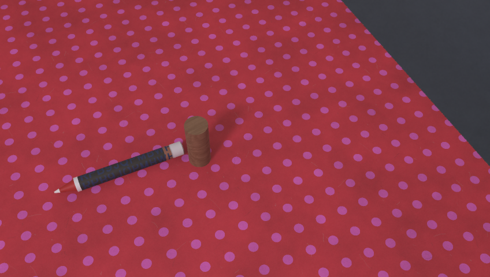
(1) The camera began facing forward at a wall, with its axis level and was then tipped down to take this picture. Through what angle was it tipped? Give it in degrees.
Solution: 53 degrees
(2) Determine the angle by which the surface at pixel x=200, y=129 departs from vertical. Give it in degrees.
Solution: 90 degrees
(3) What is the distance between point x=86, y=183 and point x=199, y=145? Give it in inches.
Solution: 4.3 inches
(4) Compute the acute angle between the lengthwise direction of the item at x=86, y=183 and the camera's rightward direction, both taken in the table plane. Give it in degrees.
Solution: 24 degrees
